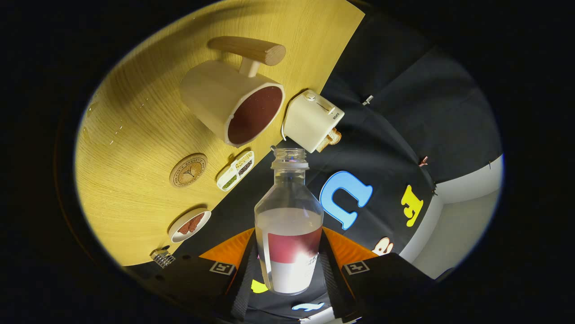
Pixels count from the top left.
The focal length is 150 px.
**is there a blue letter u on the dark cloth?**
yes, there's a blue u lying on the dark cloth.

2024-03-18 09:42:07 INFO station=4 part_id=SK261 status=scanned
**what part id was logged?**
SK261

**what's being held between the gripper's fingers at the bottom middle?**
it's a clear bottle with a red and white label or contents.

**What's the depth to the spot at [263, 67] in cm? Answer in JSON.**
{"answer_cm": 20.5}

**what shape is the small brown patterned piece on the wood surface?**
it's round, like a flat disc.

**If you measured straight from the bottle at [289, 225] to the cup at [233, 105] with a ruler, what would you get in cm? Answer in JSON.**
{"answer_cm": 10.4}

